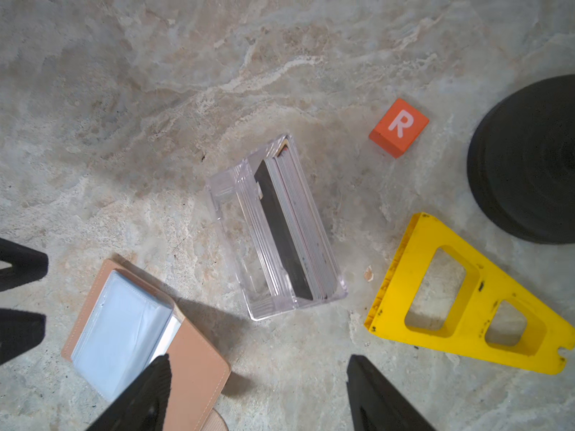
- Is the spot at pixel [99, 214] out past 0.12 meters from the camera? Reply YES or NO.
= YES
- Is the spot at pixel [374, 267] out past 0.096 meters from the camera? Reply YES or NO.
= YES
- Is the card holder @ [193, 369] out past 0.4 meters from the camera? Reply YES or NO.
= NO
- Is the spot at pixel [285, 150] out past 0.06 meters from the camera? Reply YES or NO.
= YES
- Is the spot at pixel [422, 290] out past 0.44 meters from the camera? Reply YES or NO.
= NO
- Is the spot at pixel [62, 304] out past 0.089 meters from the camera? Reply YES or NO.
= YES
